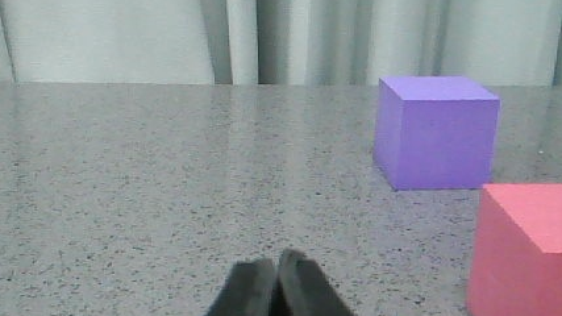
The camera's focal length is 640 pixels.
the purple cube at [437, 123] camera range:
39.4 cm.
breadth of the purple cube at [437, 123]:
7.9 cm.
